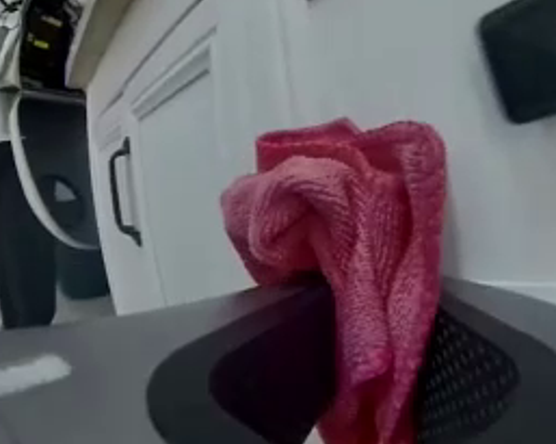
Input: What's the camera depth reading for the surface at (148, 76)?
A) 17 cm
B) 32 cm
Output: B
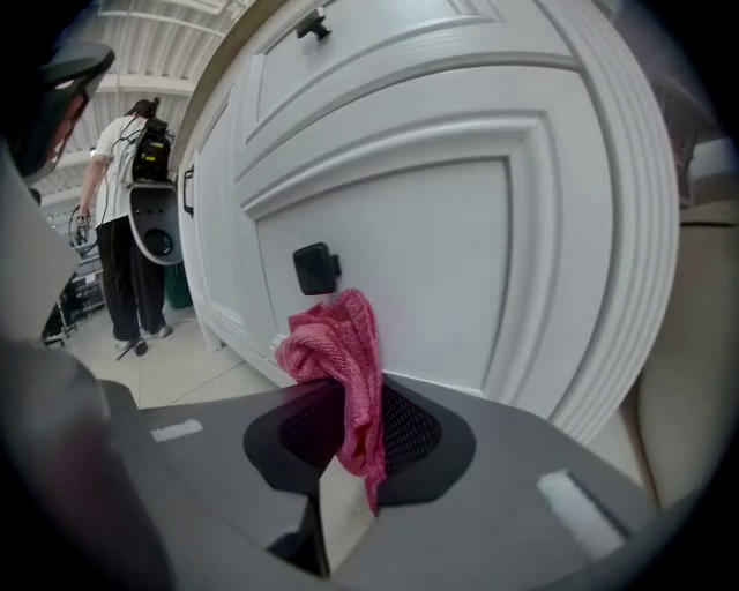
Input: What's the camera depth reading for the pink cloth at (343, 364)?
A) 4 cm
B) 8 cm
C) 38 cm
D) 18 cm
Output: B
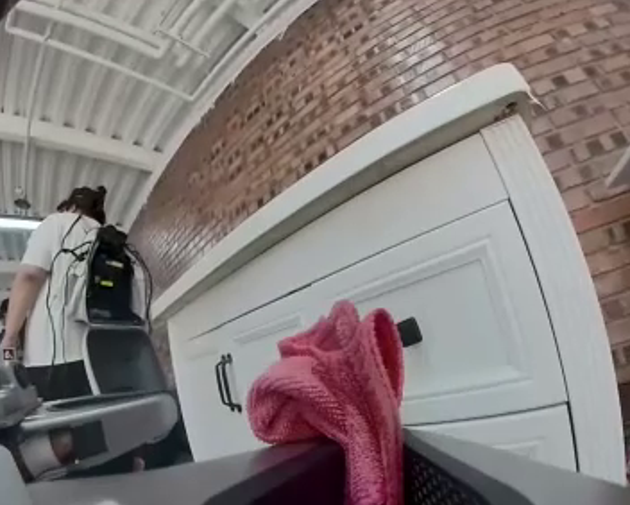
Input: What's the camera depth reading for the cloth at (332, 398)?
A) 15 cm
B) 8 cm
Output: B
